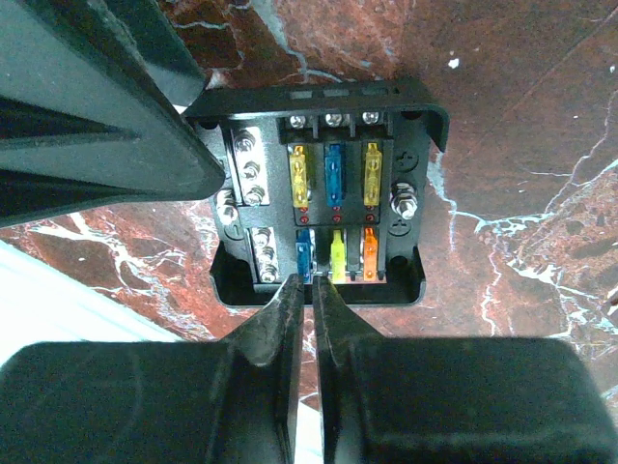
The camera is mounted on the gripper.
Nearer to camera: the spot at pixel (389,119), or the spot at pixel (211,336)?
The spot at pixel (389,119).
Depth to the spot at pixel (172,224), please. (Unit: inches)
7.1 inches.
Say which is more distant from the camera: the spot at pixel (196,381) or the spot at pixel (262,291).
The spot at pixel (262,291).
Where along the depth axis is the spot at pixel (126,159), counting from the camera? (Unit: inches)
3.6 inches.
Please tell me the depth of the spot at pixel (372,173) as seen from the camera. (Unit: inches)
5.0 inches.
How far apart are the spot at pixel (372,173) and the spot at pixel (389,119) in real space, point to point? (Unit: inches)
0.7 inches.
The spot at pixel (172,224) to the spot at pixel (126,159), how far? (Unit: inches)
3.7 inches.
